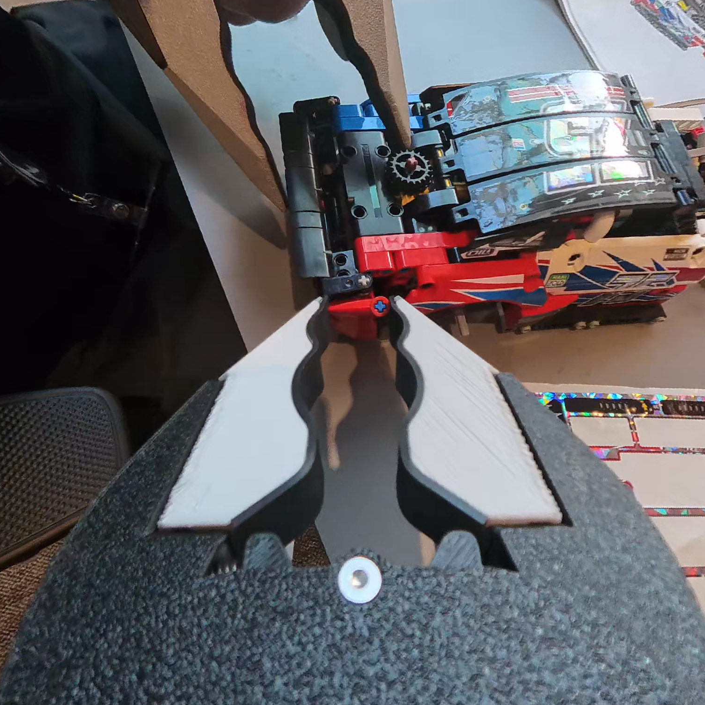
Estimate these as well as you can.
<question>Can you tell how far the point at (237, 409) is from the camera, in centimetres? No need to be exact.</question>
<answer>around 9 cm</answer>
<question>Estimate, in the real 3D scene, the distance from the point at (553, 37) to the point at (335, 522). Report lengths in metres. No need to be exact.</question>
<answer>around 0.37 m</answer>
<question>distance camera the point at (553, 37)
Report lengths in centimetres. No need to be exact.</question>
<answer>around 27 cm</answer>
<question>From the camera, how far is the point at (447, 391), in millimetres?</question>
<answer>around 90 mm</answer>
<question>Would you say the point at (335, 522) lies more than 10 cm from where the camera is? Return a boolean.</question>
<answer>true</answer>
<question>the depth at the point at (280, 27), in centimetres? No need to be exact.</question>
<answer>around 26 cm</answer>
